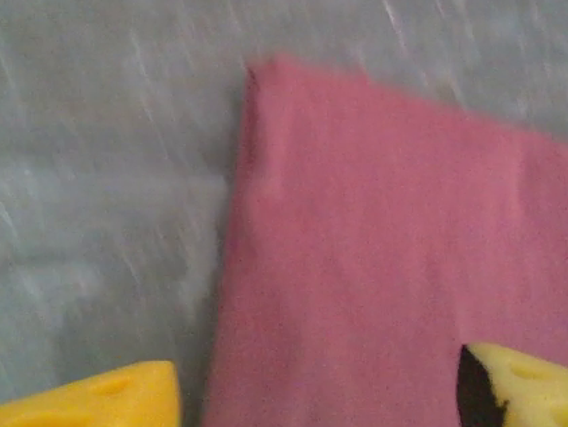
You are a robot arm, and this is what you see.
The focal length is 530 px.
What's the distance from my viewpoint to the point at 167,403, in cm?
approx. 9.1 cm

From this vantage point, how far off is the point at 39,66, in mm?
approx. 169 mm

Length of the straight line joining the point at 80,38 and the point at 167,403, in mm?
approx. 130 mm

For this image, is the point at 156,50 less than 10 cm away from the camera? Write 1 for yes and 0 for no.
0

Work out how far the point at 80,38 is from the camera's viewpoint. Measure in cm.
approx. 17.3 cm

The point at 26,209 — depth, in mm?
approx. 166 mm

